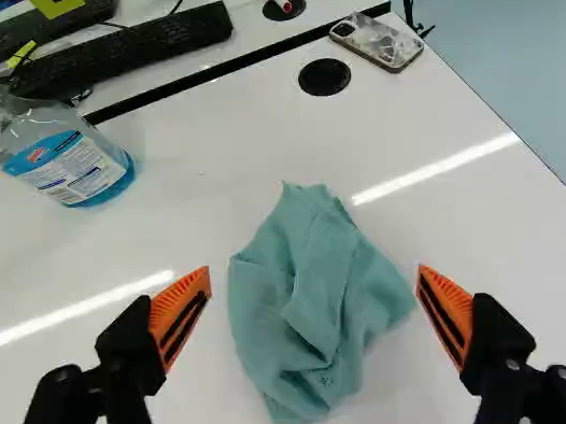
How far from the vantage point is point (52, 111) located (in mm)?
317

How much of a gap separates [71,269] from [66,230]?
0.212 feet

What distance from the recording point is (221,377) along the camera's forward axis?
270 mm

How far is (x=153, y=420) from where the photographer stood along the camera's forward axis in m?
0.27

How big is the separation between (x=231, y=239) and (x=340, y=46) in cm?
39.6

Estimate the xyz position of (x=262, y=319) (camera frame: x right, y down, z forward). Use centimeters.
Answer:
(-2.1, 10.8, 26.2)

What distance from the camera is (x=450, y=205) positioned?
0.30 meters

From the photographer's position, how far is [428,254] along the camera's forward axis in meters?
0.28

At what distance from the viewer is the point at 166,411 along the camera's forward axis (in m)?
0.27

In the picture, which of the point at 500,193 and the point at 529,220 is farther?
the point at 500,193

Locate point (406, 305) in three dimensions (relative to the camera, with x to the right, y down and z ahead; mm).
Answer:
(127, 96, 252)

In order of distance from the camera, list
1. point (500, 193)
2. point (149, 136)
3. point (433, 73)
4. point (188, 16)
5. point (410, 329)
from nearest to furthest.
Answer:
point (410, 329), point (500, 193), point (433, 73), point (149, 136), point (188, 16)

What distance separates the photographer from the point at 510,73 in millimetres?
1249

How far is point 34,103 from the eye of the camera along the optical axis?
0.31 m

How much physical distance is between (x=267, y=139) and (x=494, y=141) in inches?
12.83

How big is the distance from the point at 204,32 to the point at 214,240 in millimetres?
407

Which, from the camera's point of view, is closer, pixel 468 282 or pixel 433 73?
pixel 468 282

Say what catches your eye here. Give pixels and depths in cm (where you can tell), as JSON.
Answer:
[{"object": "round black cable port", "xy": [324, 78]}, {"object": "tabletop", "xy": [214, 377], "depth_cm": 27.1}, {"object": "phone", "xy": [378, 43], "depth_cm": 43.3}, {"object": "keyboard", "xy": [128, 50], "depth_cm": 50.9}, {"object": "crumpled towel", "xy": [311, 307], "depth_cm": 23.6}]
